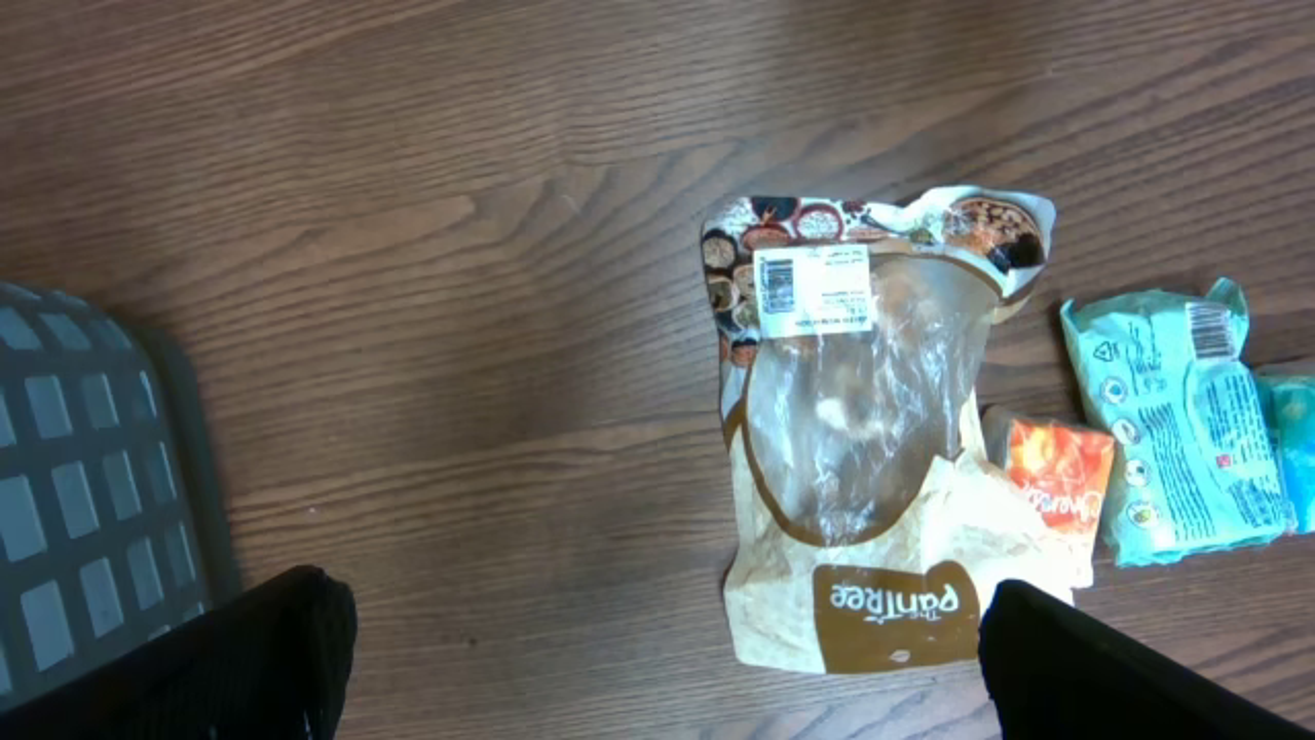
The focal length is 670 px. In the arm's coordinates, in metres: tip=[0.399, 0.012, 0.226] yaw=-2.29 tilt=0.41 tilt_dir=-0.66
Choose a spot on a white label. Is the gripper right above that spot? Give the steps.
White label: pixel (814, 284)
Spot straight below the gripper: (669, 417)
Gap right in the image ≈ 0.062 m
Gap up in the image ≈ 0.062 m
Image right, in the arm's axes = (cos(yaw), sin(yaw)) = (cos(-2.29), sin(-2.29)) = (-0.659, -0.752)
Image up, in the arm's axes = (-sin(yaw), cos(yaw)) = (0.752, -0.659)
Move = gap right × image right + gap up × image up = 0.062 × (-0.659, -0.752) + 0.062 × (0.752, -0.659) = (0.006, -0.087) m
Goal = tip + move = (0.399, 0.012) + (0.006, -0.087) = (0.405, -0.075) m
Length of the move = √(0.006² + (-0.087)²) = 0.087 m
Lined up (within 0.02 m)? 0.087 ≥ 0.02, so no
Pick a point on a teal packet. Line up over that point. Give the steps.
Teal packet: pixel (1194, 502)
Spot straight below the gripper: (669, 417)
Gap right in the image ≈ 0.231 m
Gap up in the image ≈ -0.032 m
Image right, in the arm's axes = (cos(yaw), sin(yaw)) = (cos(-2.29), sin(-2.29)) = (-0.659, -0.752)
Image up, in the arm's axes = (-sin(yaw), cos(yaw)) = (0.752, -0.659)
Move = gap right × image right + gap up × image up = 0.231 × (-0.659, -0.752) + (-0.032) × (0.752, -0.659) = (-0.176, -0.153) m
Goal = tip + move = (0.399, 0.012) + (-0.176, -0.153) = (0.223, -0.141) m
Length of the move = √((-0.176)² + (-0.153)²) = 0.233 m
Lined up before moving (within 0.02 m)? 0.233 ≥ 0.02, so no
